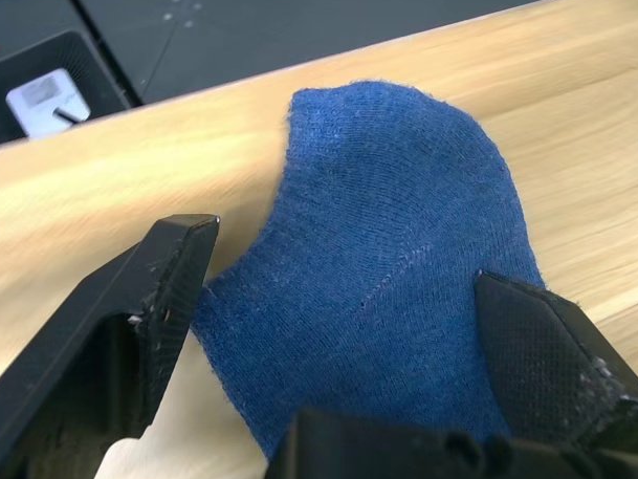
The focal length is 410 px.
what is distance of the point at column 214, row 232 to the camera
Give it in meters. That's 0.091m.
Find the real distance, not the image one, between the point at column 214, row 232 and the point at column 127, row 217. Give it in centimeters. They're about 4.0cm apart.
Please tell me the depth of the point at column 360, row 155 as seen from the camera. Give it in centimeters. Its depth is about 11.0cm.
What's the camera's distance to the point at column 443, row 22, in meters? Close to 0.156m.
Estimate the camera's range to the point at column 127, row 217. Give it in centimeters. Its depth is about 11.6cm.
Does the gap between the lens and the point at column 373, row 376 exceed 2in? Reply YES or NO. YES.
